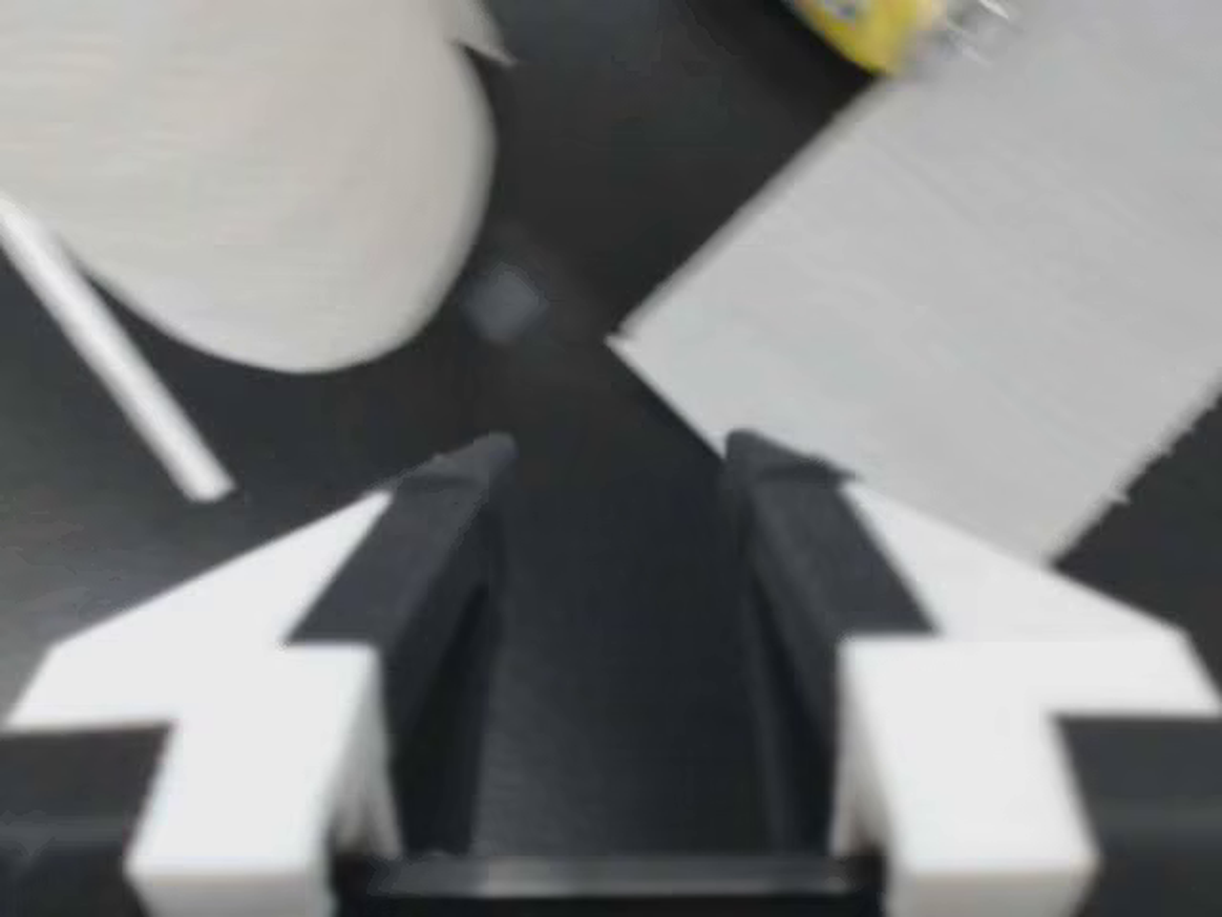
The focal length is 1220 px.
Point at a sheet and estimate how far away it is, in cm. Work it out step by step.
Pixel: (974, 325)
Endpoints: (855, 107), (1169, 440)
Size in the image = √((1169 - 855)² + (440 - 107)²) = 458 px
Actual size ≈ 13.9 cm
Depth = focal length · actual size / size in the image = 1220 · 13.9 / 458 = 37.0 cm
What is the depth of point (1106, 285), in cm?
35.9
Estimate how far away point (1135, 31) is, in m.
0.381
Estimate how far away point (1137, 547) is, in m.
0.338
